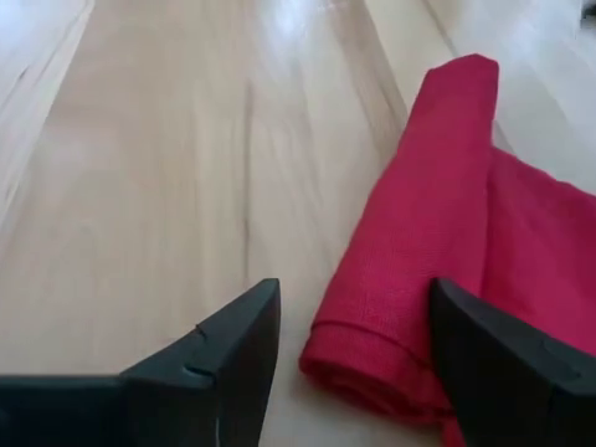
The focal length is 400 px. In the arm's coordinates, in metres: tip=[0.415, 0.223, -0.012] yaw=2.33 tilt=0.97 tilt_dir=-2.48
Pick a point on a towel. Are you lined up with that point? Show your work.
Towel: pixel (417, 273)
Where the gripper would land if lowered vertically: (358, 292)
Offset right in the image ≈ 0.014 m
Offset up in the image ≈ 0.002 m
Image right, in the arm's axes = (cos(yaw), sin(yaw)) = (cos(2.33), sin(2.33)) = (-0.688, 0.725)
Image up, in the arm's axes = (-sin(yaw), cos(yaw)) = (-0.725, -0.688)
Move = offset right × image right + offset up × image up = 0.014 × (-0.688, 0.725) + 0.002 × (-0.725, -0.688) = (-0.011, 0.009) m
Goal = tip + move = (0.415, 0.223) + (-0.011, 0.009) = (0.404, 0.232) m
Distance to move = √((-0.011)² + 0.009²) = 0.014 m
Lined up (within 0.02 m)? 0.014 < 0.02, so yes
